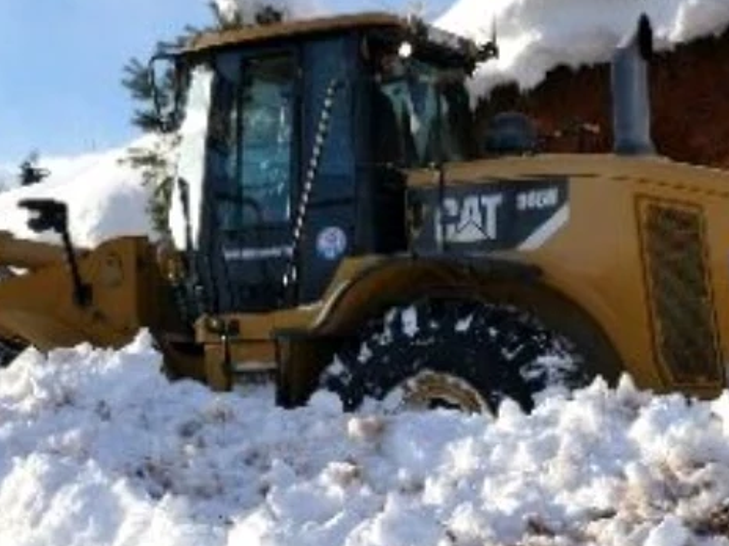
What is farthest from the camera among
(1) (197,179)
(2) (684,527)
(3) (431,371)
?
(1) (197,179)

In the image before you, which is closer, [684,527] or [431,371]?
[684,527]

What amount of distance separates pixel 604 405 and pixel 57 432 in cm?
240

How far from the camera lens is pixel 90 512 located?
6.24 m

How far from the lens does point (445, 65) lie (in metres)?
9.86

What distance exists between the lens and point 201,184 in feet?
31.4

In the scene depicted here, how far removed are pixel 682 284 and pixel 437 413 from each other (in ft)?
6.56

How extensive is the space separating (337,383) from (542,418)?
196 cm

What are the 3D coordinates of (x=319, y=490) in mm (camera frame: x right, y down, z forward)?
(-167, 799, 6093)

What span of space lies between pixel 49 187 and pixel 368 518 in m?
21.6

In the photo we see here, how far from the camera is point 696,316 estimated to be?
27.8ft

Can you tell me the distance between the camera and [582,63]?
18.0 meters

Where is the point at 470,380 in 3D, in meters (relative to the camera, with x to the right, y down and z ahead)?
(0.51, 0.52, 8.04)

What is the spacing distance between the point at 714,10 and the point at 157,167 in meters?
6.59

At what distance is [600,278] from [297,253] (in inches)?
70.1

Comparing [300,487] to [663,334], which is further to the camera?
[663,334]

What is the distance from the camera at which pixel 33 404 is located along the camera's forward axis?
7.53 m

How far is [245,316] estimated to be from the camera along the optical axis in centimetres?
931

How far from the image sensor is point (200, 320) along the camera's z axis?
373 inches

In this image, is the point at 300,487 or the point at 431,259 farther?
the point at 431,259

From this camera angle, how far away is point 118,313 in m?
10.2

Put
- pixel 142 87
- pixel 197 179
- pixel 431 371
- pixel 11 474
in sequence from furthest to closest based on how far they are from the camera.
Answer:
pixel 142 87
pixel 197 179
pixel 431 371
pixel 11 474

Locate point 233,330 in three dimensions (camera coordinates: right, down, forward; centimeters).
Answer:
(-75, 32, 932)
